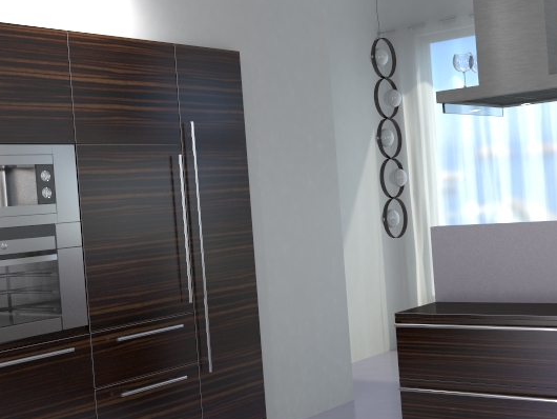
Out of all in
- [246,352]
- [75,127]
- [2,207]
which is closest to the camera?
[2,207]

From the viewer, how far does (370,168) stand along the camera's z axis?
8878 millimetres

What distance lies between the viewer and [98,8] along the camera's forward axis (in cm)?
518

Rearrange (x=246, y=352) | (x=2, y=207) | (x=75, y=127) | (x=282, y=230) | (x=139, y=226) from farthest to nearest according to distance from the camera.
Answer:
(x=282, y=230) → (x=246, y=352) → (x=139, y=226) → (x=75, y=127) → (x=2, y=207)

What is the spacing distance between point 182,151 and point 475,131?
380 cm

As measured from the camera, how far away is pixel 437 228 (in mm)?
5509

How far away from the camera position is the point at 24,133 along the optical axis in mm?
4675

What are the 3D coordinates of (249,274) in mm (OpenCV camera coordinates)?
(-185, 415, 5979)

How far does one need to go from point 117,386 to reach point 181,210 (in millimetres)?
1104

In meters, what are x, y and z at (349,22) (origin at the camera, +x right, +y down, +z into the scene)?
(0.66, -1.75, 8.72)

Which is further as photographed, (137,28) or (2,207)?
(137,28)

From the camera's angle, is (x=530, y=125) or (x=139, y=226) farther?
(x=530, y=125)

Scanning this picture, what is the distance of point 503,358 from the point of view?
4782 mm

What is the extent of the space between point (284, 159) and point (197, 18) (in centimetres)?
118

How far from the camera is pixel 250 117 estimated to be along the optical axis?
6.16m

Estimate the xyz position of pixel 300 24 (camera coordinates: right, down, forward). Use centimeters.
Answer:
(15, -131, 665)

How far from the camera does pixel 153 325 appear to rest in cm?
530

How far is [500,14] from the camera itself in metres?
5.26

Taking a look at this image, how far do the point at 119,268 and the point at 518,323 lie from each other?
7.04 feet

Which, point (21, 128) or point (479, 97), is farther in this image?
point (479, 97)

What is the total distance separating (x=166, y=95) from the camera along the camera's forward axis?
548 cm

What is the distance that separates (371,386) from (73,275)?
326 cm

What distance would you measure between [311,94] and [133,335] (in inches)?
95.9
